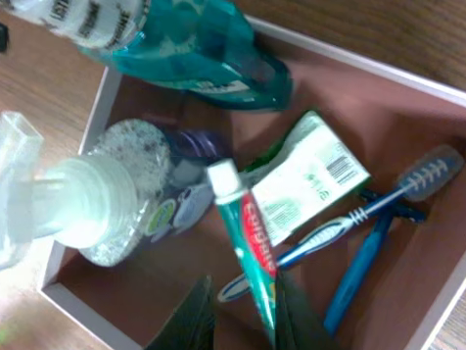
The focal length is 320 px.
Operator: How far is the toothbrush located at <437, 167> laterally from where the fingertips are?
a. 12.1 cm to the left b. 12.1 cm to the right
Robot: b
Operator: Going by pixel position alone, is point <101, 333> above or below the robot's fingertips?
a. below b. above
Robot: a
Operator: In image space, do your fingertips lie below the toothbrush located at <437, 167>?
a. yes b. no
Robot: a
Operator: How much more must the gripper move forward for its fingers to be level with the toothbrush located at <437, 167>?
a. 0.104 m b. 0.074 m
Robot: a
